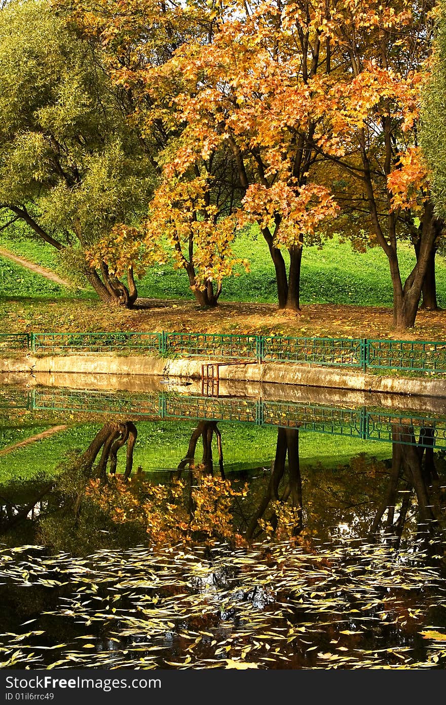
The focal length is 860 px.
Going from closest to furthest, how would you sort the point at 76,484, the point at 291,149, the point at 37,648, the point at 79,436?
the point at 37,648 < the point at 76,484 < the point at 79,436 < the point at 291,149

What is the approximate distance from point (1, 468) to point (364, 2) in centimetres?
1649

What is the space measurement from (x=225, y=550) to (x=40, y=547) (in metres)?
2.15

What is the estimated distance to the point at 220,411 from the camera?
20.6 metres

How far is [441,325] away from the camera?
88.2 feet

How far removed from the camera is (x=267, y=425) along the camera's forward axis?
60.1 feet

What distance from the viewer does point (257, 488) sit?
41.4ft

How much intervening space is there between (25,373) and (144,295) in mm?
13723

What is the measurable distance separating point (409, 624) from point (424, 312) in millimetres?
26141

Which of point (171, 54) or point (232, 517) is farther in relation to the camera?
point (171, 54)

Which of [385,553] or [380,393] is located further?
[380,393]

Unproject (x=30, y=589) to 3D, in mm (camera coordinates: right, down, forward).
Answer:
(-1887, 2320, 8453)

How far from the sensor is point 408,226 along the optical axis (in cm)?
3167

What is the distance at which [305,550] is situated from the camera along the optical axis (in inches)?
373

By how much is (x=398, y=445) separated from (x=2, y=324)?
75.6ft

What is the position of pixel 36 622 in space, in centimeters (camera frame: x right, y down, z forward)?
(-163, 236, 754)

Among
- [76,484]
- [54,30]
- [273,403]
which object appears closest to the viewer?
[76,484]

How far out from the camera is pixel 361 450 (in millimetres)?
15523

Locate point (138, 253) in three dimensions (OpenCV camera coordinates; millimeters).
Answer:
(-3114, -3657, 31797)

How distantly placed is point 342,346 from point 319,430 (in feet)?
29.2

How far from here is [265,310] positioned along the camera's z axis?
34312 millimetres

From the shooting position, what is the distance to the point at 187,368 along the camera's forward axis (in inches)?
1091

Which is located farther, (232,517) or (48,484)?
(48,484)
